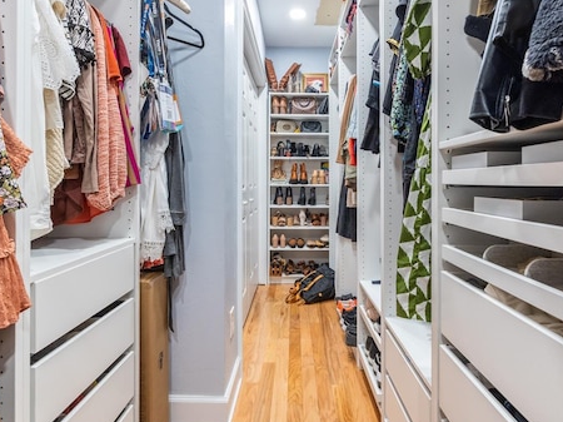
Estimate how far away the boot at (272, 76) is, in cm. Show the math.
Edges: (267, 58), (275, 90)
Physical size: about 36.4 cm
Size in the image = sqrt((275 - 267)^2 + (90 - 58)^2) = 33 px
Focal length: about 370 px
Distance from the camera = focal length * physical size / size in the image = 370 * 36.4 / 33 = 408.1 cm
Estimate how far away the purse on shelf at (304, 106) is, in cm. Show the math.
Edges: (290, 104), (318, 104)
Physical size: about 31.3 cm
Size in the image = 318 - 290 = 28 px
Distance from the camera = focal length * physical size / size in the image = 370 * 31.3 / 28 = 413.6 cm
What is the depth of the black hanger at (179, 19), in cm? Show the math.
Edges: (163, 8), (205, 41)
Physical size: about 24.0 cm
Size in the image = sqrt((205 - 163)^2 + (41 - 8)^2) = 53 px
Distance from the camera = focal length * physical size / size in the image = 370 * 24.0 / 53 = 167.5 cm
